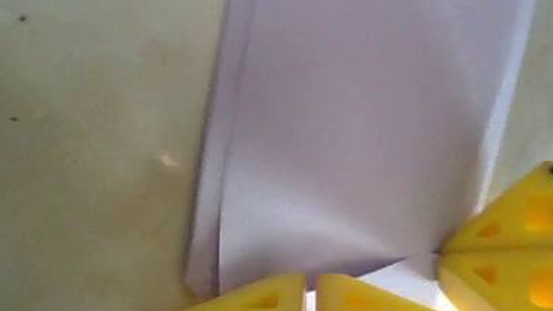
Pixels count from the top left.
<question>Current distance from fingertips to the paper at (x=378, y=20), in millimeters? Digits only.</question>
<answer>51</answer>
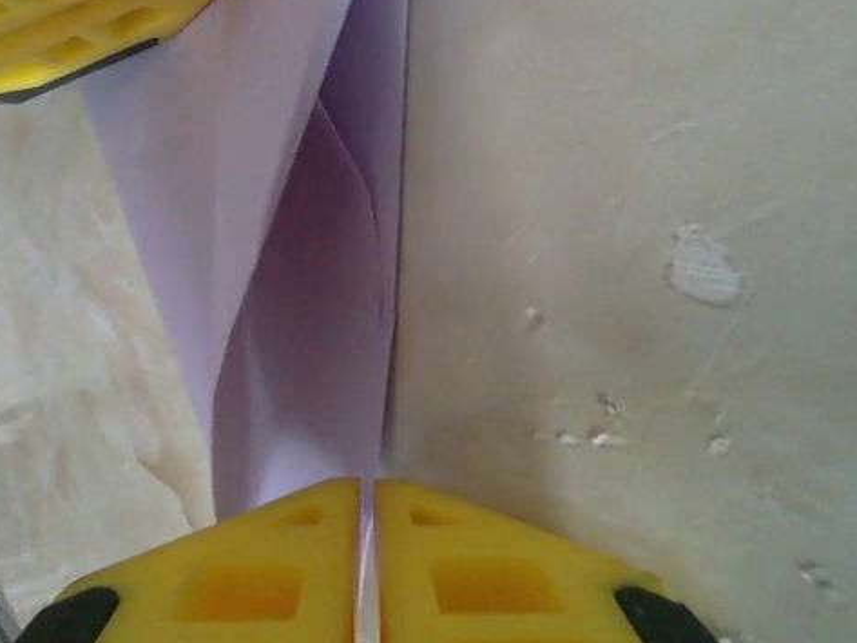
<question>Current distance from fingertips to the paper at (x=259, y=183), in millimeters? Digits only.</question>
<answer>54</answer>
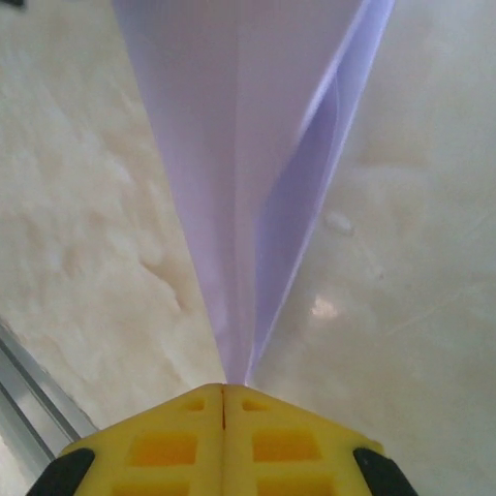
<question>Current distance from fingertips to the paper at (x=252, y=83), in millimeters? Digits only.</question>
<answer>80</answer>
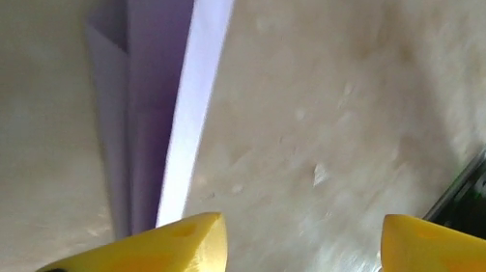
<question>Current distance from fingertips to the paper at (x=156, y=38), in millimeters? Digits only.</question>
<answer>98</answer>
